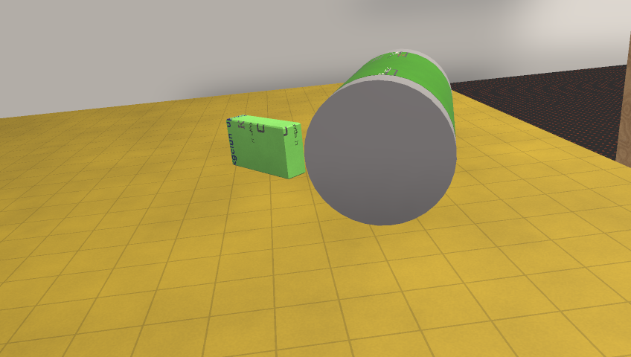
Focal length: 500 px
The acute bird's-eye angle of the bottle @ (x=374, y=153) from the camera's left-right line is 76°.
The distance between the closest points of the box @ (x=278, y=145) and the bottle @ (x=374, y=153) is 2 cm.
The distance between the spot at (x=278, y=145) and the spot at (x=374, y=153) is 10 cm.
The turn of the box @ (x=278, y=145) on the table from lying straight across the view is 45°.
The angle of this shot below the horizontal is 19°.
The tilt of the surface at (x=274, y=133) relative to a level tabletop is 90°.
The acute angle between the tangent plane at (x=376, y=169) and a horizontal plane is 90°.
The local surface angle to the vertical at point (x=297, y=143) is 0°.
